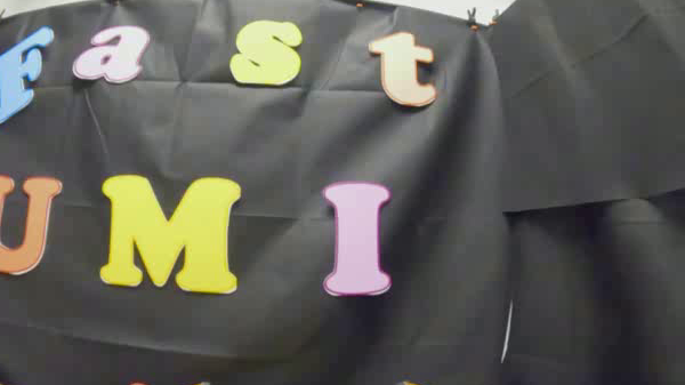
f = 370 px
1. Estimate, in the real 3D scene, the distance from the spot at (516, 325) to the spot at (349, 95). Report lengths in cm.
81.4
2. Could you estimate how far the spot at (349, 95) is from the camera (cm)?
96.7
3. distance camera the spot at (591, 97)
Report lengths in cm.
63.7
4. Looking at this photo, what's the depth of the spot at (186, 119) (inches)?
34.5
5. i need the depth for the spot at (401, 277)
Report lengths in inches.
34.8
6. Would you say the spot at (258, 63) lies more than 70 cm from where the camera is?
Yes.
